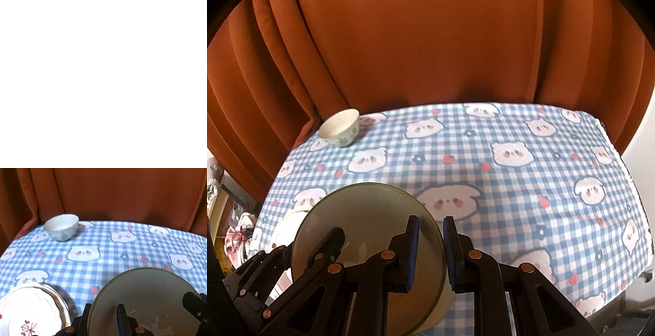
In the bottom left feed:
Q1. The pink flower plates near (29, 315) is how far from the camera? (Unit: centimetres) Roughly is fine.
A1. about 19 centimetres

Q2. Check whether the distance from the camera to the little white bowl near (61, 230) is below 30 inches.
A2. yep

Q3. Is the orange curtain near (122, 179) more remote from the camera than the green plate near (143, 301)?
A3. yep

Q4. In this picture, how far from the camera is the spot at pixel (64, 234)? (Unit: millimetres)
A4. about 371 millimetres

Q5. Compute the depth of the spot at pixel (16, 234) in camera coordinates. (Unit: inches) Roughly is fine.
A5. about 20 inches

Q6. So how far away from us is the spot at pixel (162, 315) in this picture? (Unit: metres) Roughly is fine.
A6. about 0.12 metres

